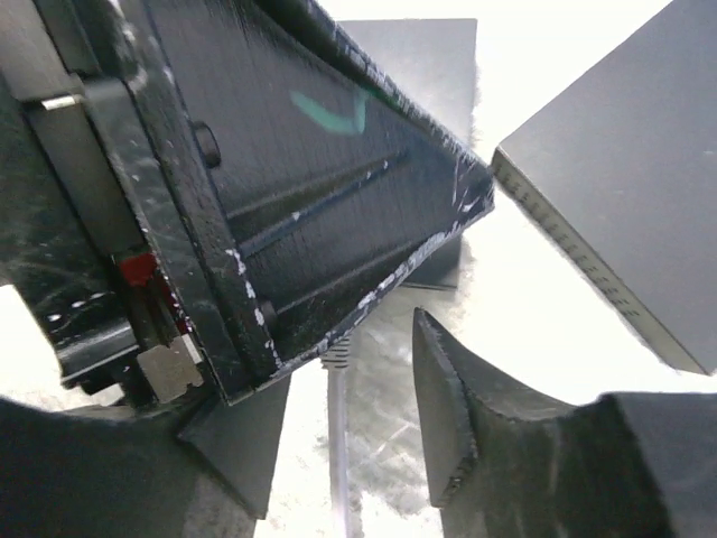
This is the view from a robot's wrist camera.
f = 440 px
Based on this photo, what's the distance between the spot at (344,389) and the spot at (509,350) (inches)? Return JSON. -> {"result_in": 2.6}
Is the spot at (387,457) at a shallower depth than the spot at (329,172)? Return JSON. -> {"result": false}
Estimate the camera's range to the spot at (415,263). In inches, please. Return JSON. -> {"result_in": 4.2}
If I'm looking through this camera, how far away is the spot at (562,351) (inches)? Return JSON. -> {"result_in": 6.5}
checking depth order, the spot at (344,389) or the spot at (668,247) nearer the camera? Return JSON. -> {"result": "spot at (668,247)"}
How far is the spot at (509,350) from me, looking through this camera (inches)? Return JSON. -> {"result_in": 6.6}
